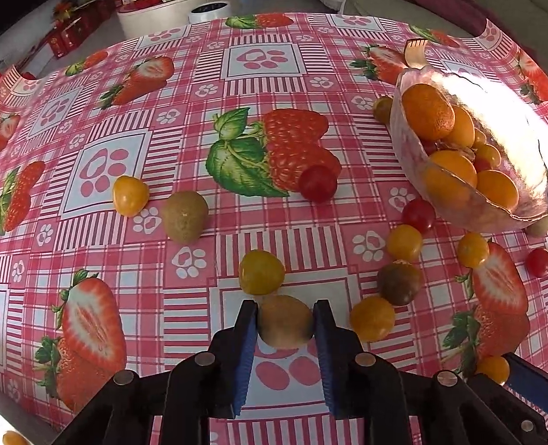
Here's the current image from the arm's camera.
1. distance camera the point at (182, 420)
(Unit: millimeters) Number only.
50
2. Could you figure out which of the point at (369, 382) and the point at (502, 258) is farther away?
point at (502, 258)
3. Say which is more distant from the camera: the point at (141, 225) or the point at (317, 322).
point at (141, 225)
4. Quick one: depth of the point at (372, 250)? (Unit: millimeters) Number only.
138
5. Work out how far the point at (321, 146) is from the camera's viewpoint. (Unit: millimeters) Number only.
171
